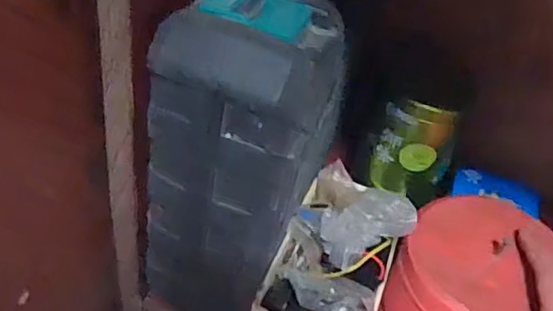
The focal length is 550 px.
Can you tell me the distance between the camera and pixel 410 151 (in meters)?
0.468

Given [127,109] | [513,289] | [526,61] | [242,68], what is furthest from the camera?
[526,61]

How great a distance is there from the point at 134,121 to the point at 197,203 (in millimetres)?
61

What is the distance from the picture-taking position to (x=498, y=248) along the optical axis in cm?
42.1

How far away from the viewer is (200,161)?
30.1 centimetres

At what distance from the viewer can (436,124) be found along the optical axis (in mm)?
455

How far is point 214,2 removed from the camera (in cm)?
28.8

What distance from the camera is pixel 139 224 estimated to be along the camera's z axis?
0.368m

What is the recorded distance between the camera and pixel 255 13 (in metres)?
0.281

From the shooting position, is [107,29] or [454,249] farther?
[454,249]

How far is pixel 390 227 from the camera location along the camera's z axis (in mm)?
419

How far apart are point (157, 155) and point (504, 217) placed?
0.280 meters

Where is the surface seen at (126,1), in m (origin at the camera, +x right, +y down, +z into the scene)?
(-0.072, -0.073, 0.253)

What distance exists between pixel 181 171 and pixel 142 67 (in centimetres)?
6.5

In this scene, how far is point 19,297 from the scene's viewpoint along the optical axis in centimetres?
32.5

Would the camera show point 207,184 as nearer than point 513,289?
Yes

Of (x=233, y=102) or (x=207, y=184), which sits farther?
(x=207, y=184)

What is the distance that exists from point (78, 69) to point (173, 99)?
60 millimetres

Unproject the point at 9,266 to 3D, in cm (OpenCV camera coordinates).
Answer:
(-15.4, 6.4, 30.3)

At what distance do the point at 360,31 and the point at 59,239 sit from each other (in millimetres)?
335

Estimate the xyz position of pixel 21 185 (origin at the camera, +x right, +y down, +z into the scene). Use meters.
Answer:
(-0.138, 0.016, 0.285)

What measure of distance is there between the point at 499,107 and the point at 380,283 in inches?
8.58

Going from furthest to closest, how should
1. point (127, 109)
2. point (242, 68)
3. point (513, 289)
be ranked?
point (513, 289) > point (127, 109) > point (242, 68)
